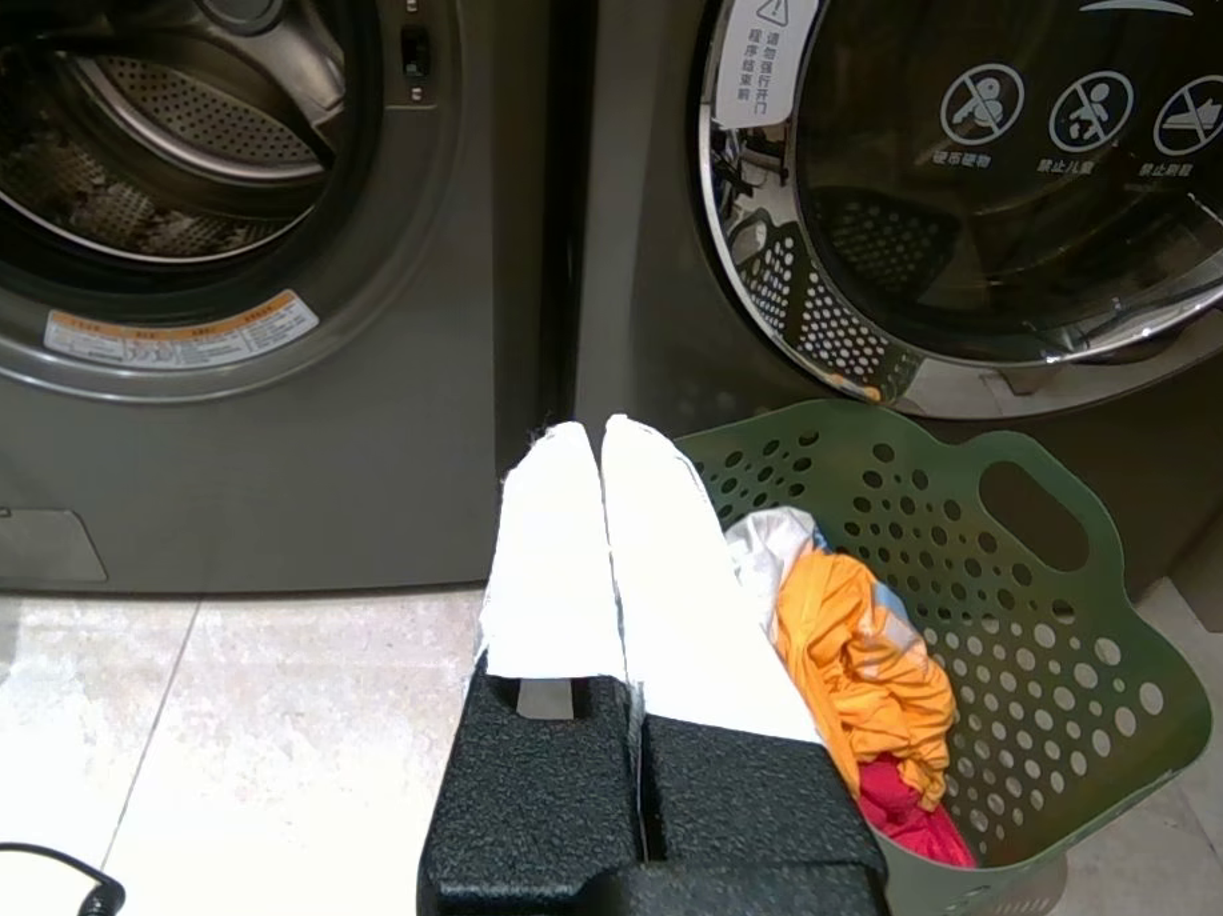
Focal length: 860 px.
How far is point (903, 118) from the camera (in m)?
0.588
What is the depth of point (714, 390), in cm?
75.0
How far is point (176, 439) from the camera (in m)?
0.778
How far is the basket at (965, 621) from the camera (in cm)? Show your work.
True size ≈ 37.2 cm
Edges: (865, 405), (1069, 844)
Apparent size = sqrt((1069 - 865)^2 + (844 - 405)^2) = 484 px
Distance from the camera = focal length * true size / apparent size = 860 * 37.2 / 484 = 66.1 cm
